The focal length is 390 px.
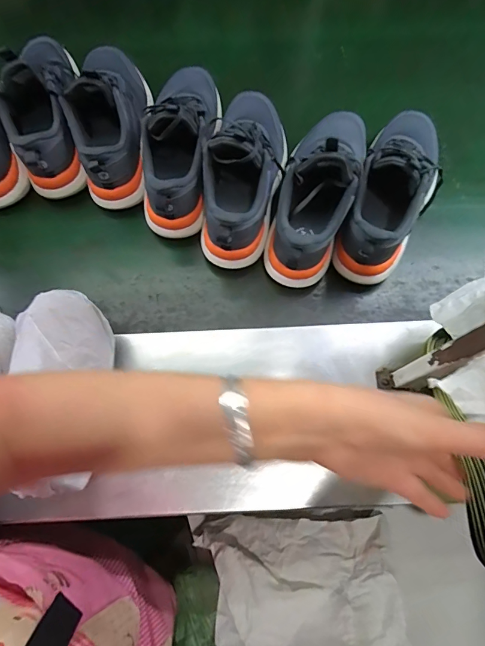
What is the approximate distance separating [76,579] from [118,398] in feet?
1.143

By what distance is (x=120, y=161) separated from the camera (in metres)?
0.570

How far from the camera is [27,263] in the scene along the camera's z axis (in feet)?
2.143

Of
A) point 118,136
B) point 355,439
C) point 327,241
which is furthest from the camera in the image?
point 118,136

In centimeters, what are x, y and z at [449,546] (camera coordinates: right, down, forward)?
(33.0, 35.7, 62.4)

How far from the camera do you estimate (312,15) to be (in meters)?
0.754

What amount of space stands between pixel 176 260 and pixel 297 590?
1.816ft

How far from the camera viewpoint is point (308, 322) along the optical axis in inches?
22.32

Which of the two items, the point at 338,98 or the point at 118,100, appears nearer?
the point at 118,100

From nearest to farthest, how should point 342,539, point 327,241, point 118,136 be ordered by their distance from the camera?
point 327,241 → point 118,136 → point 342,539

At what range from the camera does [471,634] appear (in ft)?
1.963

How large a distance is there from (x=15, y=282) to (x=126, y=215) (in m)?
0.218

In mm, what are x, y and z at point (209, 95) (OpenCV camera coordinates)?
(-51, -353, 606)

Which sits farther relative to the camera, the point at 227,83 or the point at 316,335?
the point at 227,83

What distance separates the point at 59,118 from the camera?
0.559 m

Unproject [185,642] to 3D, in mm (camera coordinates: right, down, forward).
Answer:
(-93, 524, 642)

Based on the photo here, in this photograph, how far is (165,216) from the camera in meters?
0.555

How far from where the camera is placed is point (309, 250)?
501 millimetres

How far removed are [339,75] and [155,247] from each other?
0.485 metres

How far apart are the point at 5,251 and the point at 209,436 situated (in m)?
0.586

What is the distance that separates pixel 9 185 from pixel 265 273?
428 millimetres

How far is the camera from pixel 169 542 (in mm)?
993

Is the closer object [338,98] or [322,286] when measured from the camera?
[322,286]
